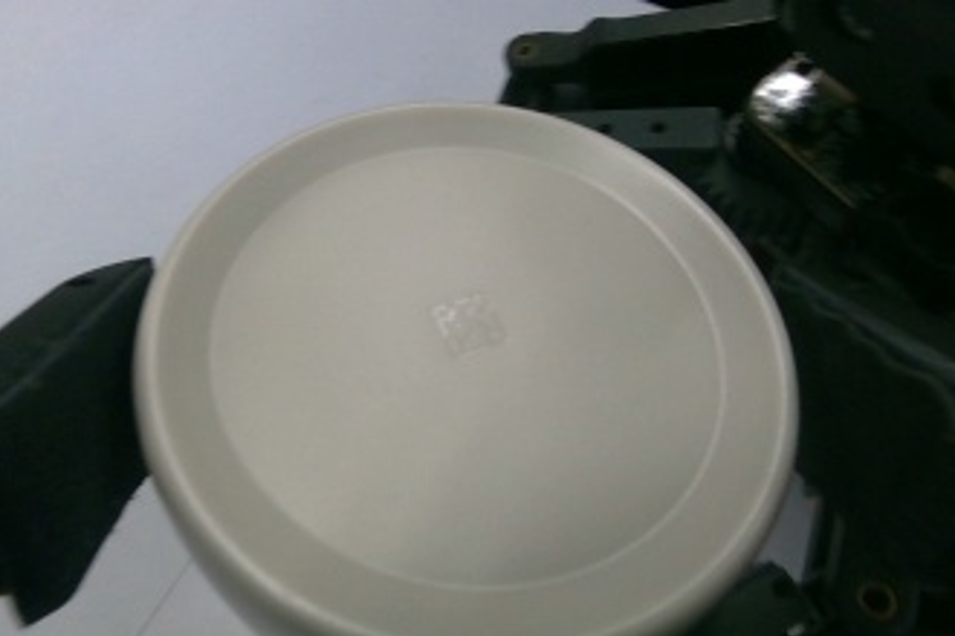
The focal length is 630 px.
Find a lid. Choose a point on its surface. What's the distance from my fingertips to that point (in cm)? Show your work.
Where the fingertips would meet: pixel (450, 320), depth ≈ 10.8 cm
Lid: pixel (467, 371), depth ≈ 7.9 cm
Forward = object depth − fingertip depth = 7.9 − 10.8 = -2.9 cm
Right of the fingertips ≈ 0.1 cm
Down from the fingertips ≈ 0.8 cm
Distance = √(forward² + right² + down²) = √((-2.9)² + 0.1² + 0.8²) = 3.0 cm
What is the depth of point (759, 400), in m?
0.074
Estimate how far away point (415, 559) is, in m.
0.065
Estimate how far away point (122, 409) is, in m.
0.079
